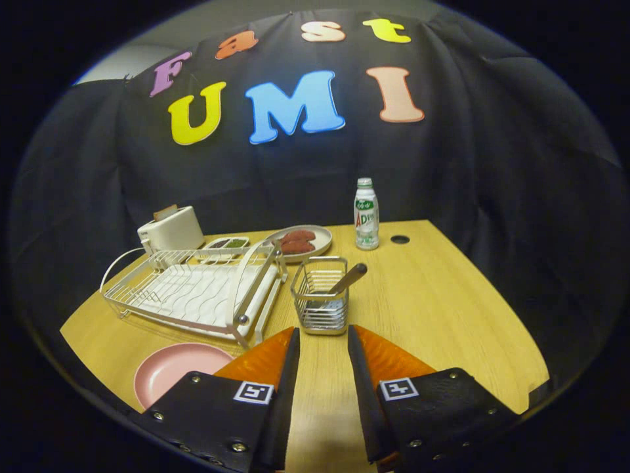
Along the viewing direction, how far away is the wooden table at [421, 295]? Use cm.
32.5 centimeters
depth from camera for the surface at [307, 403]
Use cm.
16.8 centimeters
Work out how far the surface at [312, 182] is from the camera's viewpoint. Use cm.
69.6 centimeters
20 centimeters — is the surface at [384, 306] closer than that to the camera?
No
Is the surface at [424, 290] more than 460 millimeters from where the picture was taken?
No
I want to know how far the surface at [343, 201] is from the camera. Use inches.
27.7 inches
